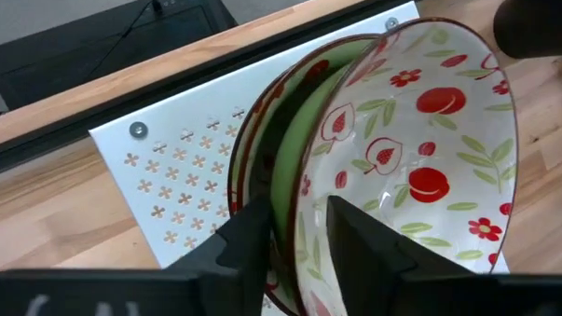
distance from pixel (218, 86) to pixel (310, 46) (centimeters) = 6.8
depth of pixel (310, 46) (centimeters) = 20.4
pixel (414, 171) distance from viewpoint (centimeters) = 15.9
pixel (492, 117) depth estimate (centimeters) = 14.6
